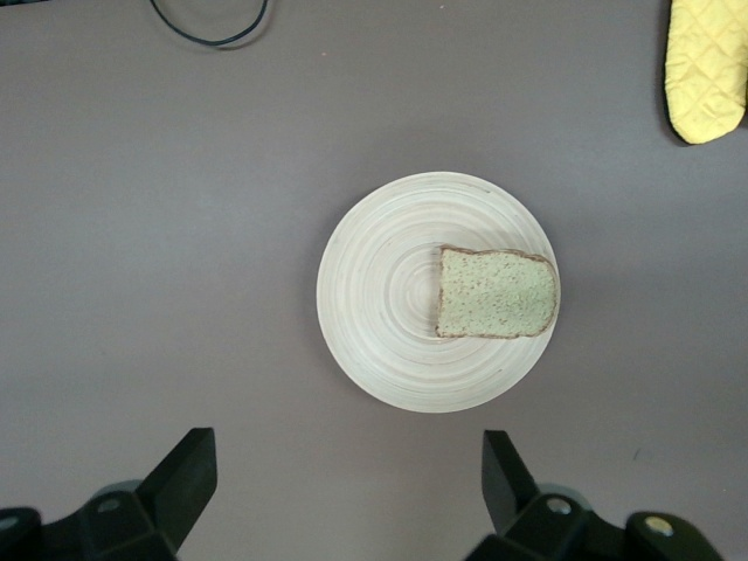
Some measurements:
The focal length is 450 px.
Q: Are my finger tips less than 9 inches off from the plate at (386, 293)?
[1] Yes
[2] No
A: [2] No
Q: how much distance between gripper fingers and the toast at (496, 293)
[1] 30.5 inches
[2] 17.0 inches
A: [2] 17.0 inches
